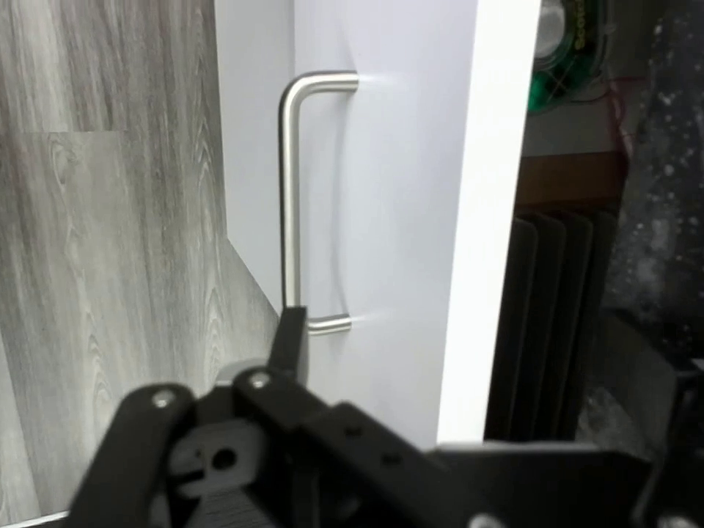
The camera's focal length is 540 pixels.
Of the surface at [556, 290] and the surface at [217, 127], which lies nearer to the camera?
surface at [556, 290]
If I'm looking through this camera, how far away is the surface at [611, 329]? Answer in inches. Digits only.
5.9
What distance separates the surface at [86, 78] from the camera? Answer in inches. Digits only.
30.4
